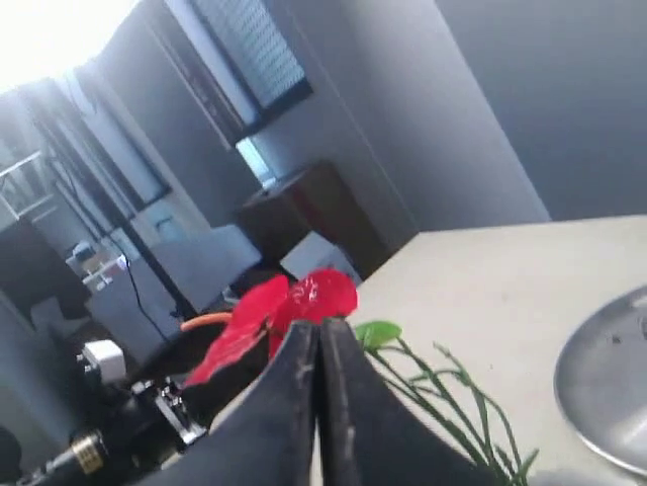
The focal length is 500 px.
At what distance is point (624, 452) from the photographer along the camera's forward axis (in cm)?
41.3

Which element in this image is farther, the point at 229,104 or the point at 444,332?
the point at 229,104

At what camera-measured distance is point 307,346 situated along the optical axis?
9.9 centimetres

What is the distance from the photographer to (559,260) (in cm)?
73.2

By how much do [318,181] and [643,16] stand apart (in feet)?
4.687

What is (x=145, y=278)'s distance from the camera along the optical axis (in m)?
1.853

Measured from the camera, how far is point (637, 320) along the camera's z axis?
0.533m

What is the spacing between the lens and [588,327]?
21.60 inches

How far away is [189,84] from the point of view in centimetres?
205.0

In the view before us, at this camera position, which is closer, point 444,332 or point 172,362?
point 444,332

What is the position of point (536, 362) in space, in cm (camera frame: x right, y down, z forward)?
(24.4, 16.1, 57.3)

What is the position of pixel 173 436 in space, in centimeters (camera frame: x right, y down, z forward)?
(-13.6, 19.5, 45.7)

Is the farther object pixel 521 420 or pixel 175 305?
pixel 175 305

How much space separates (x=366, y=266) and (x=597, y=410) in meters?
1.751

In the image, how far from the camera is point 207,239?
84.76 inches

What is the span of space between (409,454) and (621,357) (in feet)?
1.753

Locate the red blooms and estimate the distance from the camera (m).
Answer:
[278, 309], 0.368 m

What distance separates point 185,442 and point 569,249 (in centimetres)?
59.4
